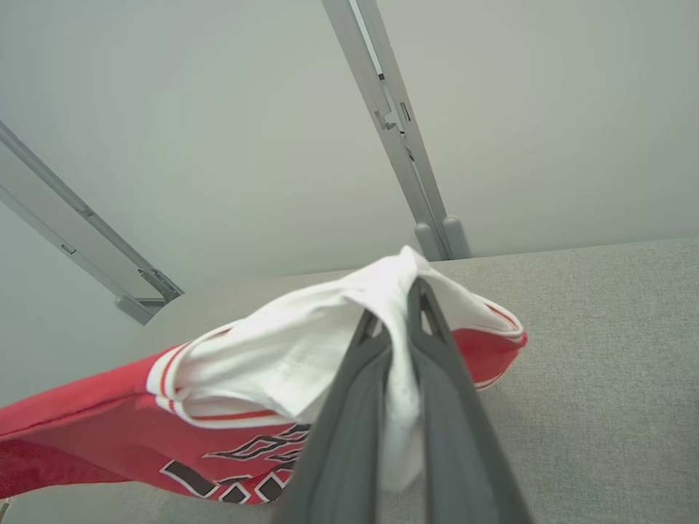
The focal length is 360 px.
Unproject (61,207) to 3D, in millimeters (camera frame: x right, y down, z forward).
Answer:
(-833, -160, 1104)

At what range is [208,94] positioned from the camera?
745 millimetres

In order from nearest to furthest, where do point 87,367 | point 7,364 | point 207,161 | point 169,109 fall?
1. point 169,109
2. point 207,161
3. point 7,364
4. point 87,367

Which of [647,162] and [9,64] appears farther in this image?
[9,64]

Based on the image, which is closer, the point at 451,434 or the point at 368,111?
the point at 451,434

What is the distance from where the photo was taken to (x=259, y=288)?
628 mm

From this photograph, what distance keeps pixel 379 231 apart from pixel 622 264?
21.45 inches

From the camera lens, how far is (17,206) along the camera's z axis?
1.020m

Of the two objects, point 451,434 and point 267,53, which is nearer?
point 451,434

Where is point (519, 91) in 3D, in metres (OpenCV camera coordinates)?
(0.273, -0.276, 0.546)

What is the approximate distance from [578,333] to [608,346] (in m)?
0.028

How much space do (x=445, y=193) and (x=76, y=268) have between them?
1.099 metres

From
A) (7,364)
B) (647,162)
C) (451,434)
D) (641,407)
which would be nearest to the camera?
(451,434)

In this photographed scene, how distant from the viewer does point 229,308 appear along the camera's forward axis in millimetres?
620

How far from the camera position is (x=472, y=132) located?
24.48 inches

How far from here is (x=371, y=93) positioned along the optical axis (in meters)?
0.633

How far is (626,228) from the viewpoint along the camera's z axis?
2.115 ft

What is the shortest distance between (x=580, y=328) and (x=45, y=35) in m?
1.101

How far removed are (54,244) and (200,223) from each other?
16.95 inches

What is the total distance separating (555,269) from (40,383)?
1.317m

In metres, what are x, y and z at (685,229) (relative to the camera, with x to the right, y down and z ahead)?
(0.632, -0.061, 0.598)

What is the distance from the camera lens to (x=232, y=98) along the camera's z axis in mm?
734

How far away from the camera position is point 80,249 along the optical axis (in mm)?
1145
